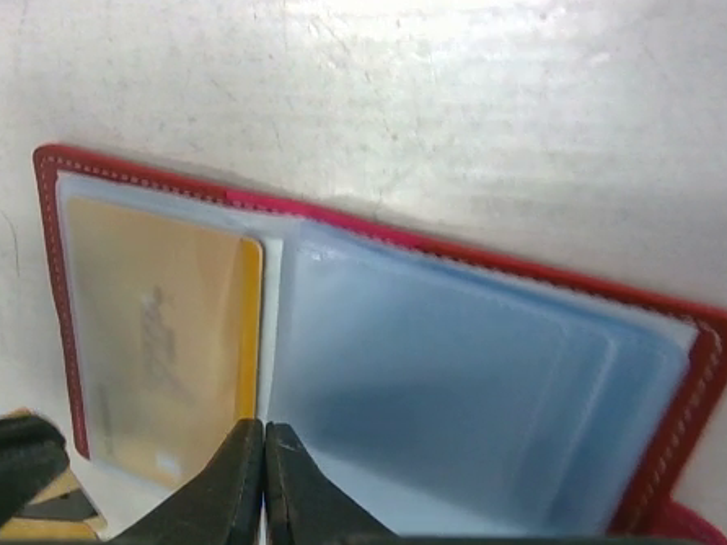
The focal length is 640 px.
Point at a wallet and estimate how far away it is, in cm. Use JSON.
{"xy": [480, 392], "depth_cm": 12.7}
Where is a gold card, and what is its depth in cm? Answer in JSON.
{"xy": [165, 291], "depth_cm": 15.5}
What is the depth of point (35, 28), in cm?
15.0
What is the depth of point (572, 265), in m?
0.115
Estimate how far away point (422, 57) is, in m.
0.112
